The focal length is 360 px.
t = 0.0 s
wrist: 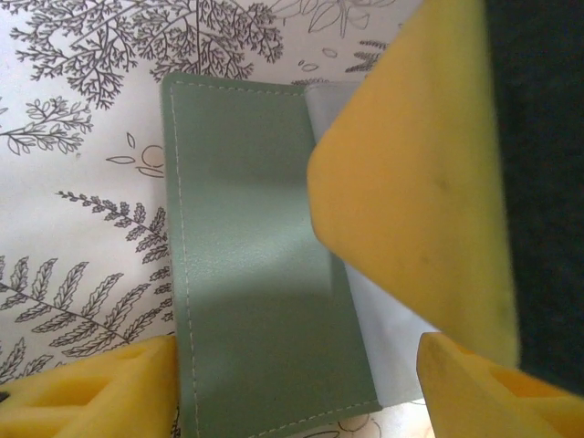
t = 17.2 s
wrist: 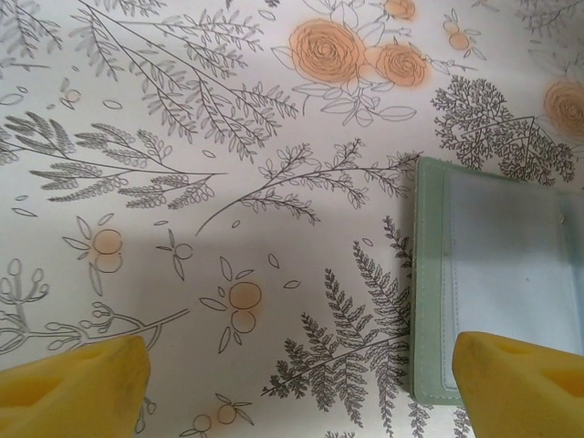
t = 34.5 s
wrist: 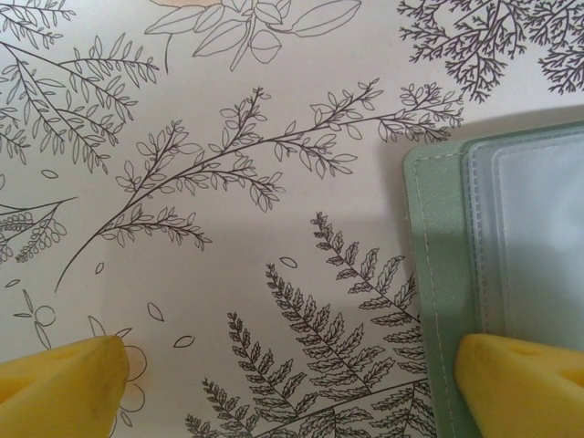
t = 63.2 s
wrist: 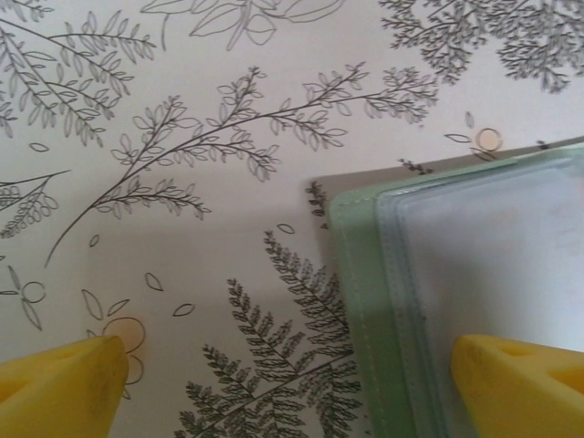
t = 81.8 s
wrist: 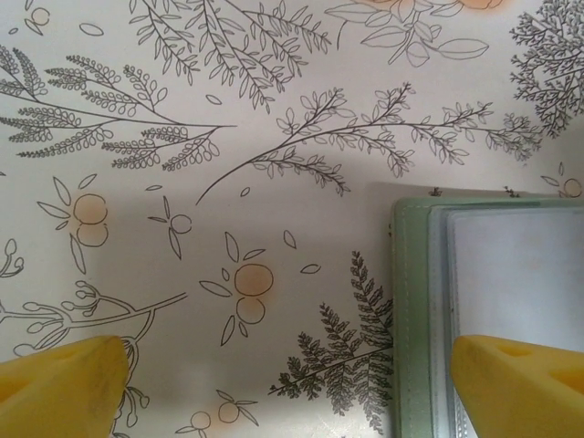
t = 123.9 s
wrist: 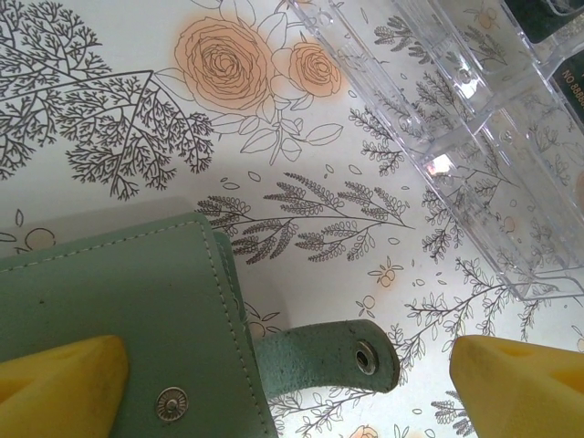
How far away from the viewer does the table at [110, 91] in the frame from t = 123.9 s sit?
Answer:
Maybe 120 mm.
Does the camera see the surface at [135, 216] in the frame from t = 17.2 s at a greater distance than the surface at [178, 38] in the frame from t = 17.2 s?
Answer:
no
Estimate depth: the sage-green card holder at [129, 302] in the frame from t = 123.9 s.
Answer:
I'd estimate 97 mm.
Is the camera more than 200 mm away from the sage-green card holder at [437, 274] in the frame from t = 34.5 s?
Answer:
no
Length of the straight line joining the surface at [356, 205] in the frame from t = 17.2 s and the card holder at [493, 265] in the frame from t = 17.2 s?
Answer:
It comes to 68 mm.
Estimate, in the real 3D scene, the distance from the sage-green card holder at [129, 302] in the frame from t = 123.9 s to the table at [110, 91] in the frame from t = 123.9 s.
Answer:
~72 mm
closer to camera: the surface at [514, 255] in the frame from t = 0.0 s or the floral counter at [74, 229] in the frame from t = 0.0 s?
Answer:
That would be the surface at [514, 255] in the frame from t = 0.0 s.
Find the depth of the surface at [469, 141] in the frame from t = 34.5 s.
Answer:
Its depth is about 92 mm.
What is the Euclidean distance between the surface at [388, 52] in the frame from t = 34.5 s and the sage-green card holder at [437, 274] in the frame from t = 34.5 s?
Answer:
About 62 mm apart.
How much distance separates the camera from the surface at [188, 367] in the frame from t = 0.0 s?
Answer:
The camera is 89 mm from the surface at [188, 367] in the frame from t = 0.0 s.
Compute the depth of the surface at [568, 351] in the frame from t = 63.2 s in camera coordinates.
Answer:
Estimated at 79 mm.
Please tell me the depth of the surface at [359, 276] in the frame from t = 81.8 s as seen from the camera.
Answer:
123 mm.
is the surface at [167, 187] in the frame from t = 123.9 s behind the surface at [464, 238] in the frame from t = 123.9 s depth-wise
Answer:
no
